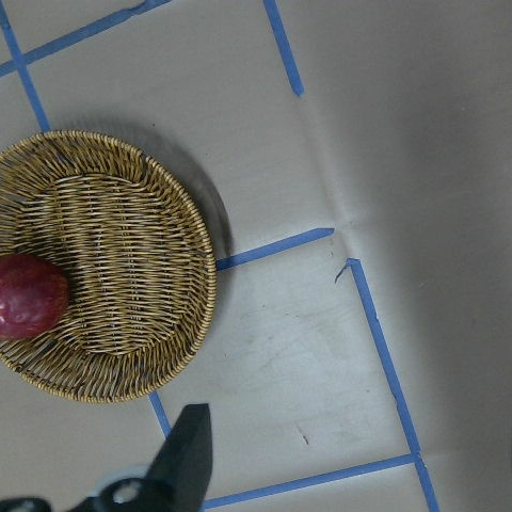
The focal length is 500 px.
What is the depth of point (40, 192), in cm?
46.6
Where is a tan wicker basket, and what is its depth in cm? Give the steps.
Location: (77, 200)
Endpoints: (91, 133), (91, 401)
Size in the image = 401 - 133 = 268 px
True size ≈ 25.0 cm
Depth = focal length * true size / size in the image = 500 * 25.0 / 268 = 46.6 cm
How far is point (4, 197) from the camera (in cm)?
45.9
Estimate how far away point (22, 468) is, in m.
0.543
